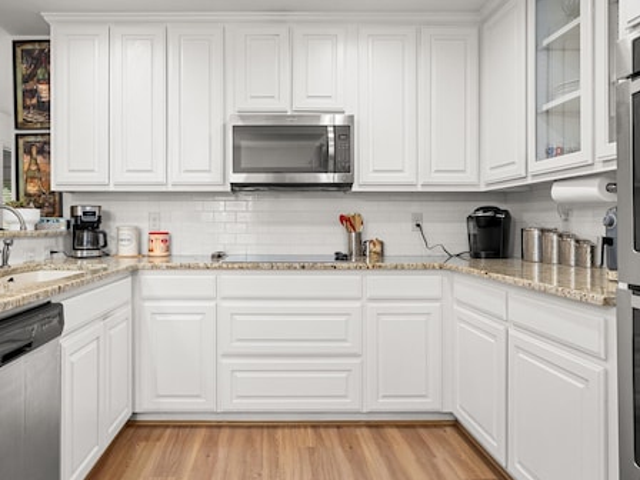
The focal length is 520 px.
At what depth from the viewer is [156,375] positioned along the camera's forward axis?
9.26 ft

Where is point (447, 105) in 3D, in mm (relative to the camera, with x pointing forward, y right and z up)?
(3198, 791, 840)

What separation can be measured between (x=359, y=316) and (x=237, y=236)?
1036 millimetres

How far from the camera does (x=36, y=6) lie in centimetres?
287

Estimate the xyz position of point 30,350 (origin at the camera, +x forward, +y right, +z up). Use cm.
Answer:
(153, -86, -33)

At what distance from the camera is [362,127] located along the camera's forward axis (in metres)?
3.17

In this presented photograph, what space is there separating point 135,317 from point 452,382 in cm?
175

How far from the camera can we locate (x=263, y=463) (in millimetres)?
2432

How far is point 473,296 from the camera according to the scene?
2.57 metres

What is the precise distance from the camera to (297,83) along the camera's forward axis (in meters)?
3.12

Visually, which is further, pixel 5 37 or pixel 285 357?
pixel 5 37

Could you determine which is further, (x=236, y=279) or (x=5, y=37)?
(x=5, y=37)

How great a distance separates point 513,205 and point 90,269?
261 centimetres

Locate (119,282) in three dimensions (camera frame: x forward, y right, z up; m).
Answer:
(2.53, -0.99, -0.21)

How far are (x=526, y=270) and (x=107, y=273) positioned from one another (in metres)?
1.89

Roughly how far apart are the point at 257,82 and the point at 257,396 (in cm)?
183

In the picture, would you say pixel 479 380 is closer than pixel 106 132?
Yes

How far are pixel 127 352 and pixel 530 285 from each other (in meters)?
1.96

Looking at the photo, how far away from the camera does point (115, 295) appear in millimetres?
2448

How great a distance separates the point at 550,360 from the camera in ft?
6.14

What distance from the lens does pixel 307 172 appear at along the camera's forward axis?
3087 mm
